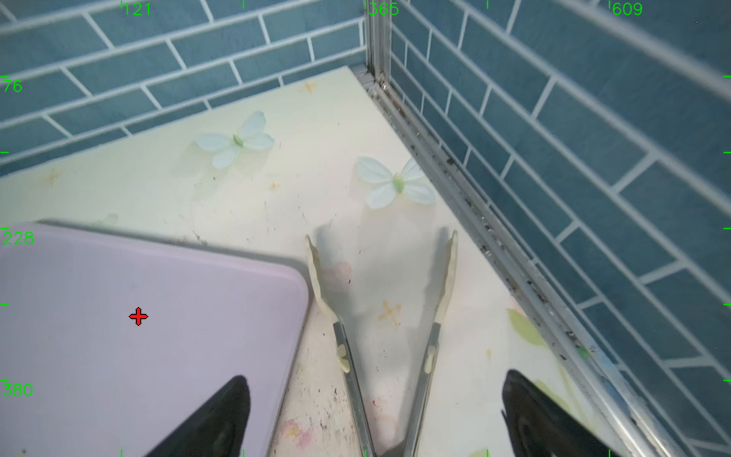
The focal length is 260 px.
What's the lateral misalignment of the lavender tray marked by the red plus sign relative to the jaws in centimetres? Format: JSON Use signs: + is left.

{"left_cm": 23.3}

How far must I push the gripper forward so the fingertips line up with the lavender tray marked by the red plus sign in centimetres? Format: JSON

{"answer_cm": 14.0}

